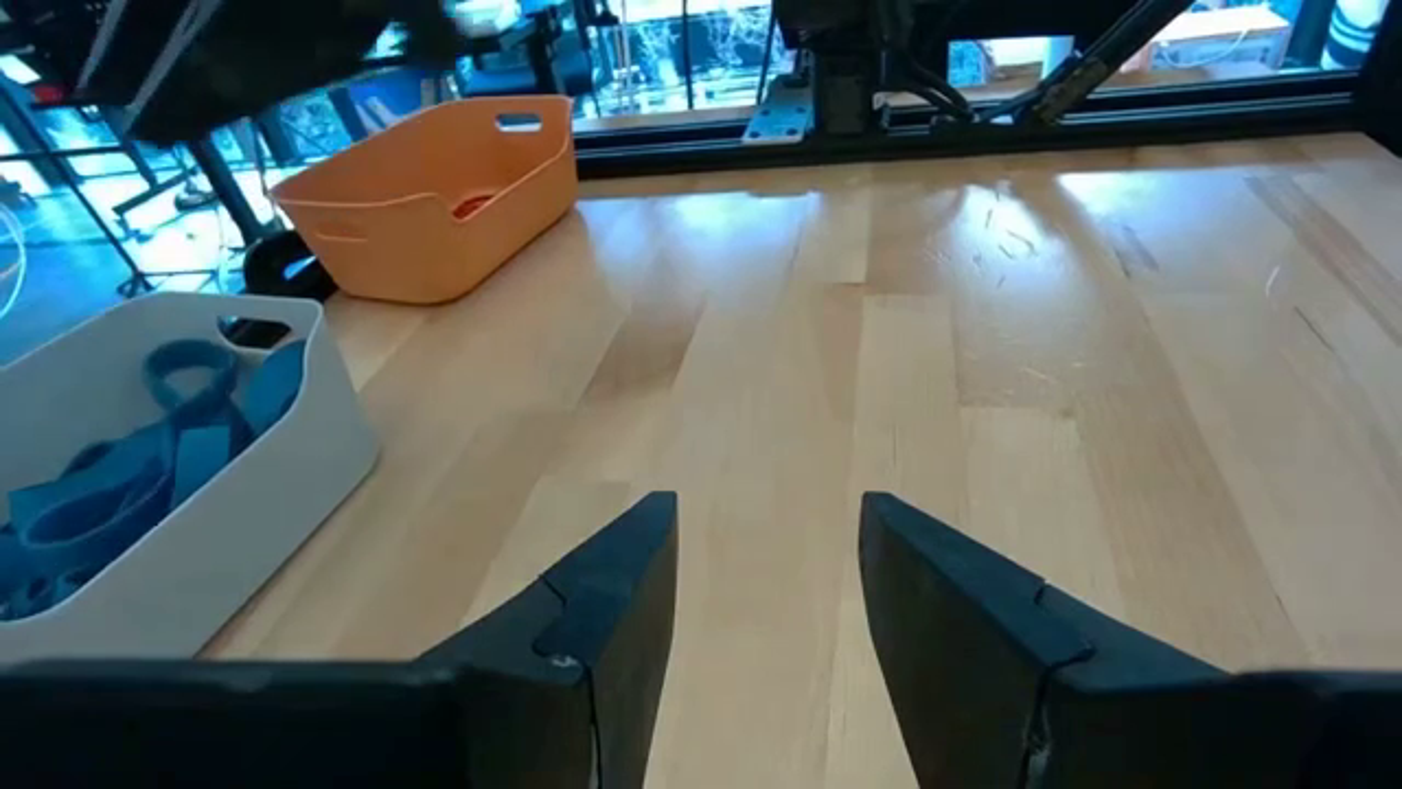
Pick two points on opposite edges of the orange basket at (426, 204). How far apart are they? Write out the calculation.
Actual size ~ 20.6 cm
Edges: (323, 263), (569, 139)
Apparent size = sqrt((569 - 323)**2 + (263 - 139)**2) = 275 px
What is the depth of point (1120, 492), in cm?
26.8
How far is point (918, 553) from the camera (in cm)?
8.3
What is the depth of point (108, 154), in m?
3.34
